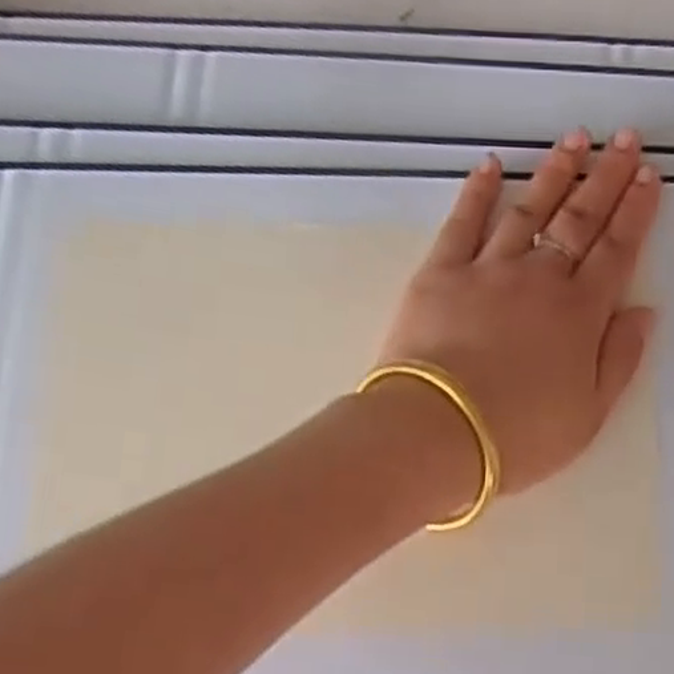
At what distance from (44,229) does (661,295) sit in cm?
24.5

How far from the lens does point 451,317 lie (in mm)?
339

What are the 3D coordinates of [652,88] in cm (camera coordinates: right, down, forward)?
(14.2, -11.1, 42.5)

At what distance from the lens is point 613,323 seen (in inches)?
14.00

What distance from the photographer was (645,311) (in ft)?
1.195

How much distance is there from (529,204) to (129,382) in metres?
0.168

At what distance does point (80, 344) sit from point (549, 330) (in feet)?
0.554

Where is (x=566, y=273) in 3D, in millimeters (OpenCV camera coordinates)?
(88, -24, 359)

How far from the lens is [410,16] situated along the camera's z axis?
45.7 centimetres

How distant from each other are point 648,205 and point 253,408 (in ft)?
0.589

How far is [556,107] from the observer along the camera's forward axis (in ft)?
1.407

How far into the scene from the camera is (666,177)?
385 millimetres

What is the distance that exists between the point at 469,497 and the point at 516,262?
0.096 metres

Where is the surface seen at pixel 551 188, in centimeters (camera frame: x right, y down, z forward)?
(8.7, -5.9, 38.2)

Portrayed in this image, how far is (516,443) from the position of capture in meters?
0.320

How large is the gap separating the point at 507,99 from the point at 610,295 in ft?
0.403

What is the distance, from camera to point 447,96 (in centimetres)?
44.3

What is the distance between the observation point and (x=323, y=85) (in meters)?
0.443
